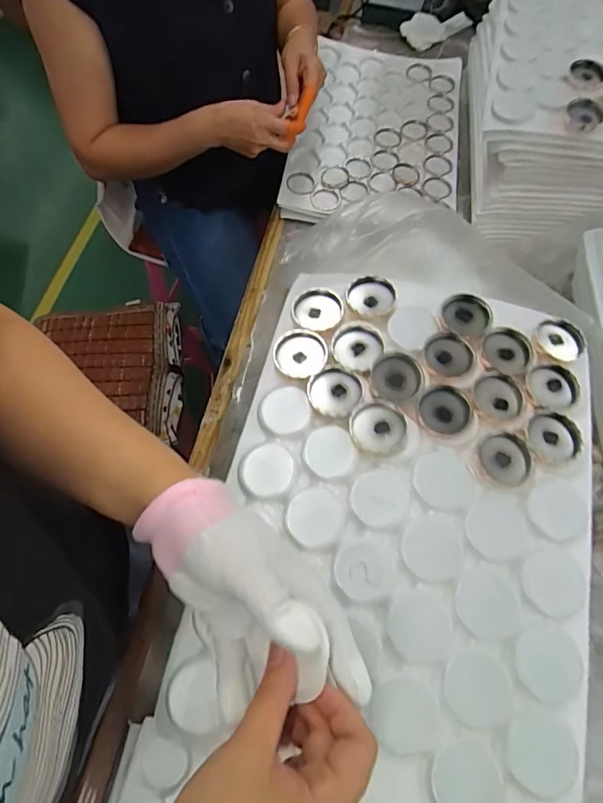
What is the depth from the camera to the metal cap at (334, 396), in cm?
42.0
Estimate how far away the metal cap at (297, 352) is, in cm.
43.7
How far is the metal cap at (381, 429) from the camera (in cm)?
40.5
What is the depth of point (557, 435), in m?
0.397
